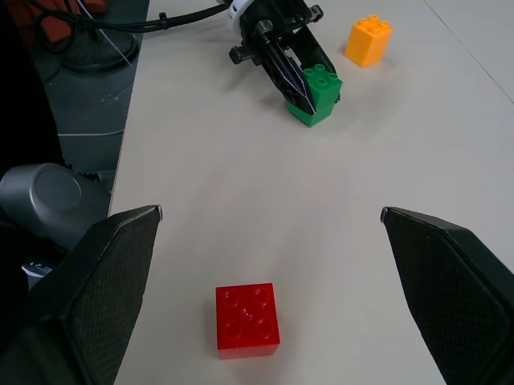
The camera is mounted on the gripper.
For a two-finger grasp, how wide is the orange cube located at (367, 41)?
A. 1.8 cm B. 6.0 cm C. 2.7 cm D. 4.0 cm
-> D.
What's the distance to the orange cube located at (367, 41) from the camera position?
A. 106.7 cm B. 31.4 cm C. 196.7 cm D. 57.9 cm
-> B.
